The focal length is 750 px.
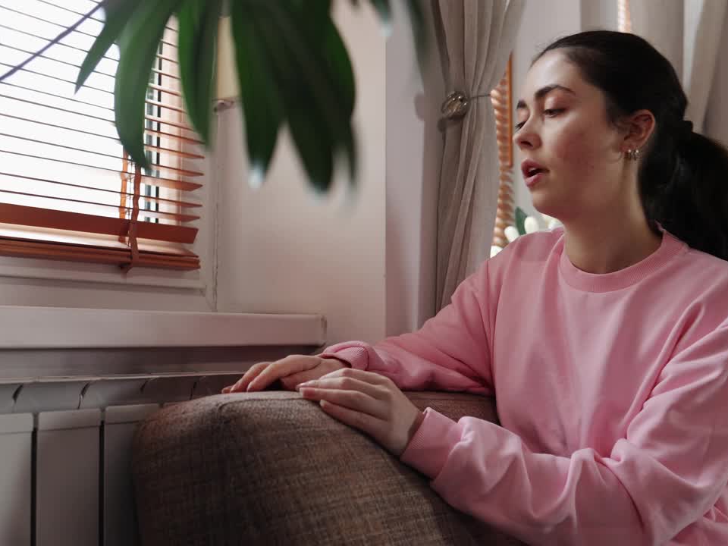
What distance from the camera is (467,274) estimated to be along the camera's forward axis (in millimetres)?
1548

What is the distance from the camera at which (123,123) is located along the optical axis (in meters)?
0.22

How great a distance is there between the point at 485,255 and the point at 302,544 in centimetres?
100

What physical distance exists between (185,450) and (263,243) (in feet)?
2.95

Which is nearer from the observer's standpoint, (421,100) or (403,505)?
(403,505)

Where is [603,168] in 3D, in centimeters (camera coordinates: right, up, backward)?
(35, 15, -112)

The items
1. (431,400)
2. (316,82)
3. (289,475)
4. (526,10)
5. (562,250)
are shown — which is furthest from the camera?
(526,10)

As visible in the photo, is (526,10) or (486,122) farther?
(526,10)

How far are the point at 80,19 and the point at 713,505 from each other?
3.19 ft

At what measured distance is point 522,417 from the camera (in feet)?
3.75

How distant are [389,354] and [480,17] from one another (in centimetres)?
84

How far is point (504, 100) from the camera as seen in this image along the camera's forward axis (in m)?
2.48

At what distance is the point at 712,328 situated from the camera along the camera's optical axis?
980mm

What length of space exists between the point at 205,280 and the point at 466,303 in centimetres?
61

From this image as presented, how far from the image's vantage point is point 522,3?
65.3 inches

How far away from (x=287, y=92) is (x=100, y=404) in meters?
0.89

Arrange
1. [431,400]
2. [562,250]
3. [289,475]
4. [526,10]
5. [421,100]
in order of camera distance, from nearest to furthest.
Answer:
[289,475] → [431,400] → [562,250] → [421,100] → [526,10]

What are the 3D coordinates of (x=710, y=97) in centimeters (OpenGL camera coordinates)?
(112, 57, -247)

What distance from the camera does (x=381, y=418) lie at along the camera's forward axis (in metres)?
0.85

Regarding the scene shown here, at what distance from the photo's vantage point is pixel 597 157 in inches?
43.8

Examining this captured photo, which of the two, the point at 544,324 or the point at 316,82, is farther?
the point at 544,324

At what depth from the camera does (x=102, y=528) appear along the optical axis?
0.99m

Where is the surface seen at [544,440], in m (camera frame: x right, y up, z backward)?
(0.27, -0.25, -1.12)
